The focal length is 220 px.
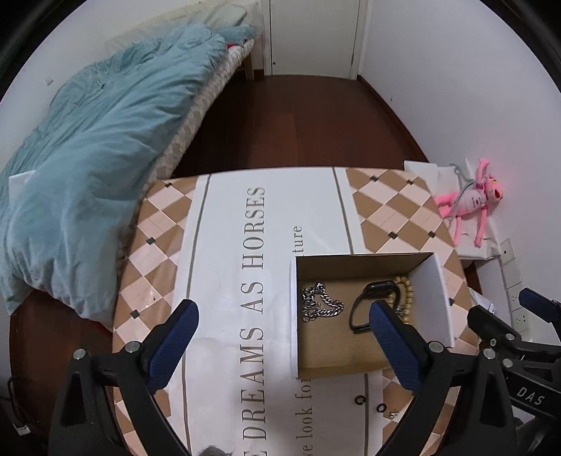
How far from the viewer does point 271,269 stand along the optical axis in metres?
0.280

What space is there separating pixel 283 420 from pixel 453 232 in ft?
2.519

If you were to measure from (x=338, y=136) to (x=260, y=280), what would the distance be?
1.148 m

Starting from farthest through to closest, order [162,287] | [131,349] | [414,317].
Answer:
[162,287] → [414,317] → [131,349]

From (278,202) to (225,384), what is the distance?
0.267 meters

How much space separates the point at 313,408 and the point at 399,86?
5.518 ft

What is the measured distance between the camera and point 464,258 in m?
0.541

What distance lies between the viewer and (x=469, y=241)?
563 mm

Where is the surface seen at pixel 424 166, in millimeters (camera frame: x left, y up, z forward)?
(-587, 258, 723)

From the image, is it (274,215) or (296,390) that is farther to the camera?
(274,215)

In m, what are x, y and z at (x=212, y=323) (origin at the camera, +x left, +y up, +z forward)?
(0.085, -0.117, 0.241)

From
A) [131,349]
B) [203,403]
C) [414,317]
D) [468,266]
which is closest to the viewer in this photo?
[131,349]

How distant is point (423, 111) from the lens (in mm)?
911

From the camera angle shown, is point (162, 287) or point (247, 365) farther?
point (162, 287)

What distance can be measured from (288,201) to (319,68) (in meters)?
2.060

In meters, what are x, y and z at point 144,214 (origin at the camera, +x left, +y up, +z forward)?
(0.240, 0.026, 0.330)

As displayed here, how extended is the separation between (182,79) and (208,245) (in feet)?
1.656

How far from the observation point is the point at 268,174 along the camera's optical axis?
1.216 feet

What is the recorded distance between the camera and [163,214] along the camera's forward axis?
0.330 meters

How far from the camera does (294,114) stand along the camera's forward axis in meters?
1.296

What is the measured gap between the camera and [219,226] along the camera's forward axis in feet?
1.037

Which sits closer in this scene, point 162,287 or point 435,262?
point 435,262

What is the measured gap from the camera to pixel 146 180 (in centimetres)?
37.5
